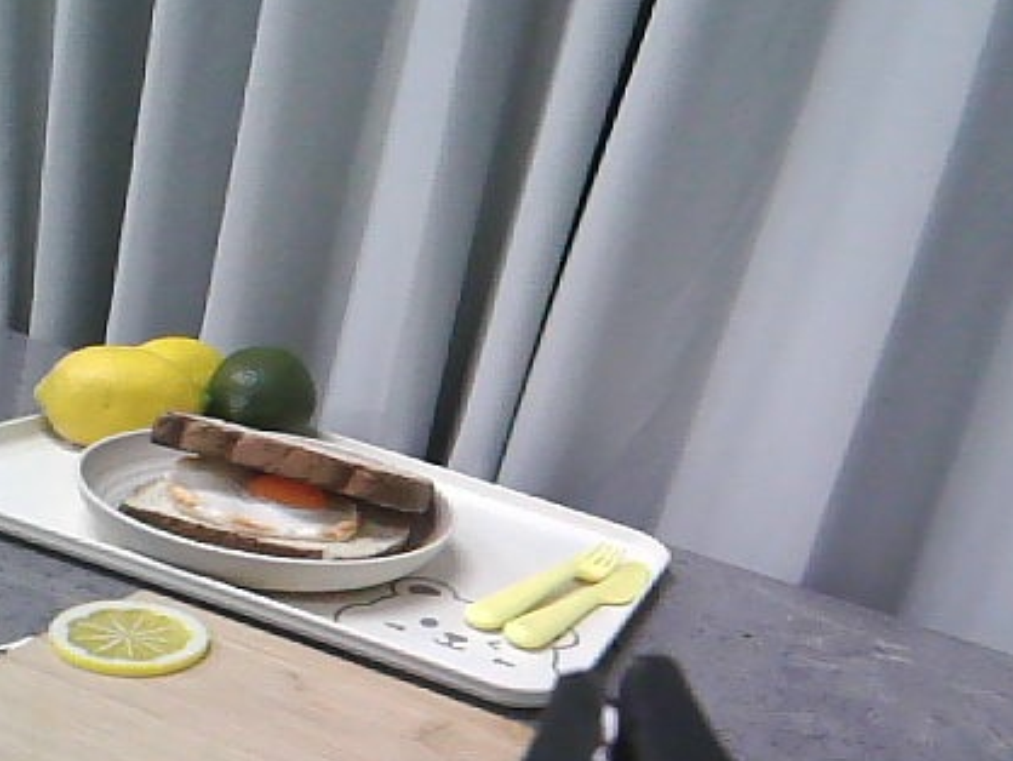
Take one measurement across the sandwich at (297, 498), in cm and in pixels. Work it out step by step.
Real size ~ 14.0 cm
Edge pixels: (168, 472), (429, 525)
Size in pixels = sqrt((429 - 168)**2 + (525 - 472)**2) = 266 px
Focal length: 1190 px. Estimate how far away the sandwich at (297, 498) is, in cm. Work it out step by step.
Distance from the camera = focal length * real size / size in pixels = 1190 * 14.0 / 266 = 62.6 cm
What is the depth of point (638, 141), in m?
0.771
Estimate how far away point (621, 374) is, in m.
0.832
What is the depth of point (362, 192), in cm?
88.1
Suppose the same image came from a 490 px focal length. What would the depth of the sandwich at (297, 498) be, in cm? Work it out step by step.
Distance from the camera = focal length * real size / size in pixels = 490 * 14.0 / 266 = 25.8 cm
